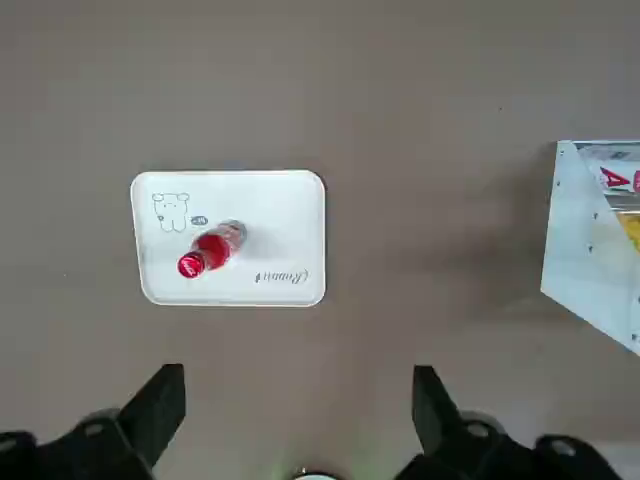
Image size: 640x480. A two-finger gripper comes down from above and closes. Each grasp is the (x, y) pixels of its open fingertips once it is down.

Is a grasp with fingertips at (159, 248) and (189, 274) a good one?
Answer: No

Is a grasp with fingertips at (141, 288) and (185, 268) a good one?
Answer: No

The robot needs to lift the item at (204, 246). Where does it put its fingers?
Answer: [[188, 241], [214, 275]]

